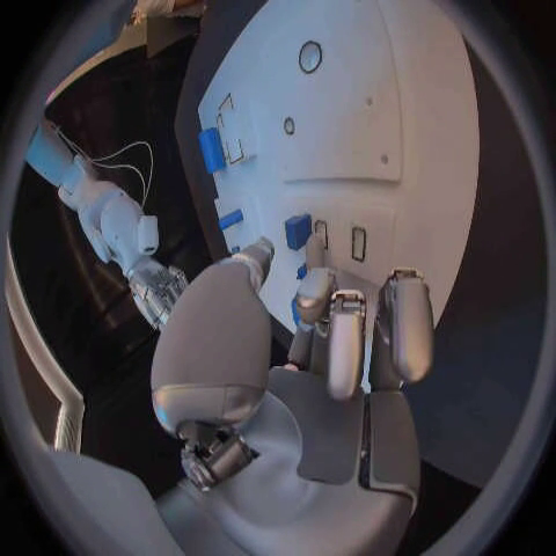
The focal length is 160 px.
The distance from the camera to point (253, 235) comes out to 24.4 cm.
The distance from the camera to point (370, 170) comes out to 8.7 cm.
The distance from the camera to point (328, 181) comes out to 11.9 cm.
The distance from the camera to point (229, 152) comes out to 17.4 cm.
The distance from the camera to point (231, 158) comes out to 17.5 cm.
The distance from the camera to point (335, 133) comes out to 9.2 cm.
